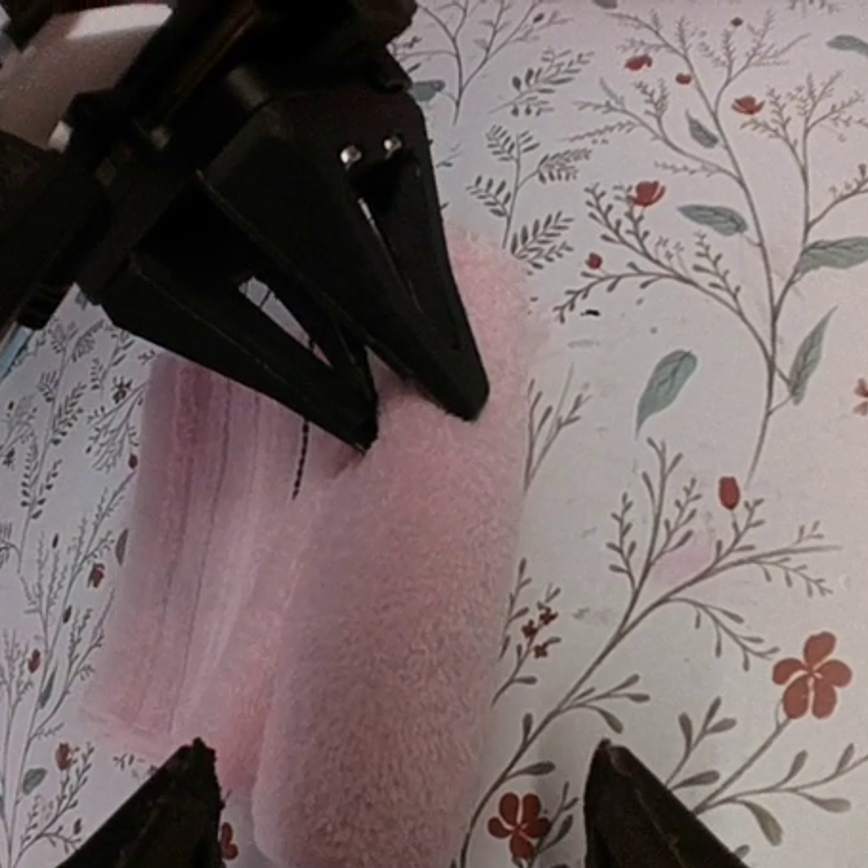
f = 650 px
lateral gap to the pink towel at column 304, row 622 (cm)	2.1 to the left
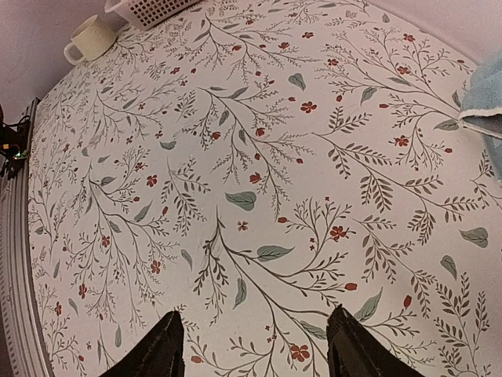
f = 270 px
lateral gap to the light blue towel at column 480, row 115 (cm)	23.7 to the right
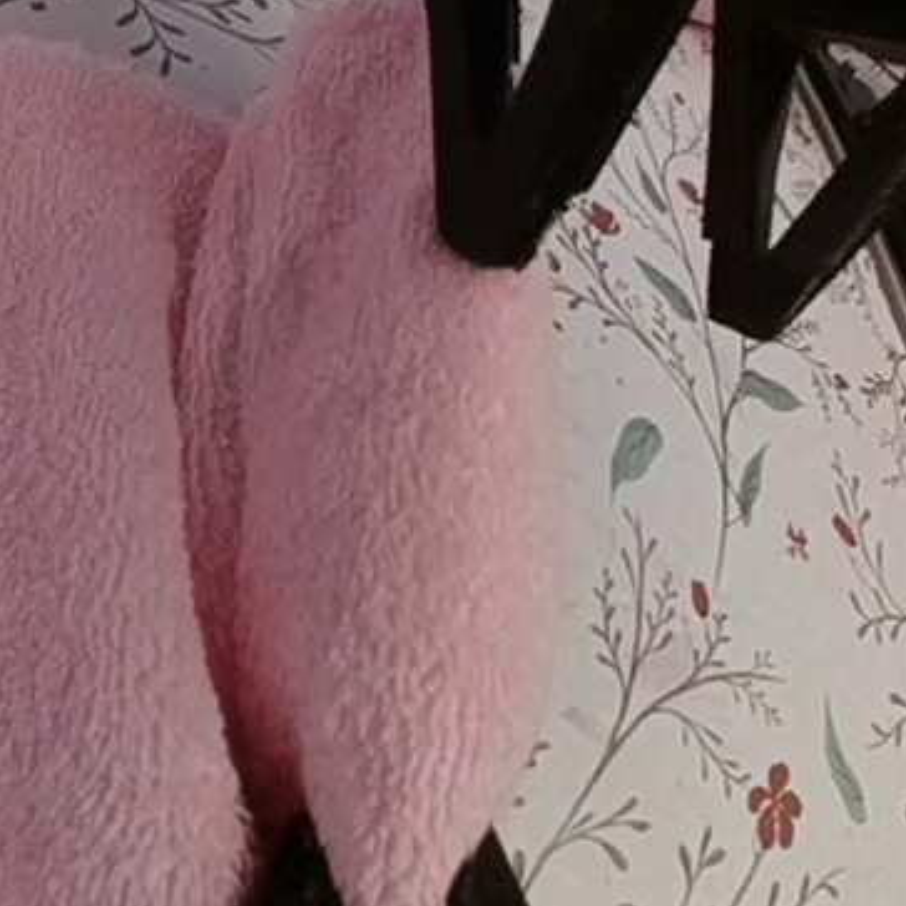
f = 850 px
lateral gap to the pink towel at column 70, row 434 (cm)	3.9 to the left
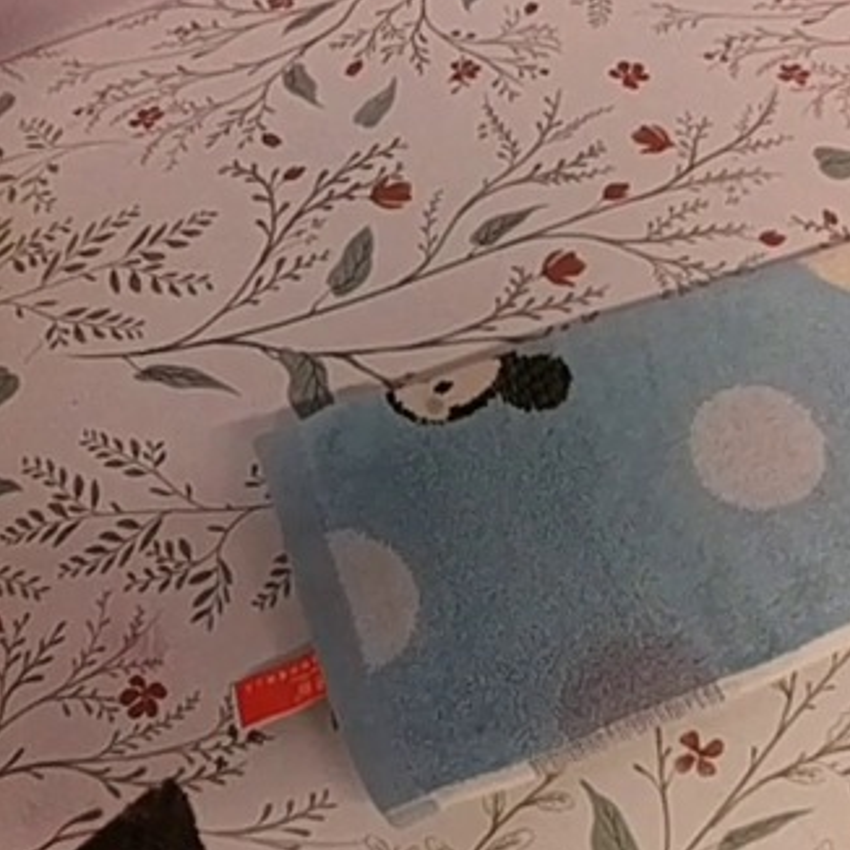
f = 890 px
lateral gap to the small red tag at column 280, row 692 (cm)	7.4 to the left
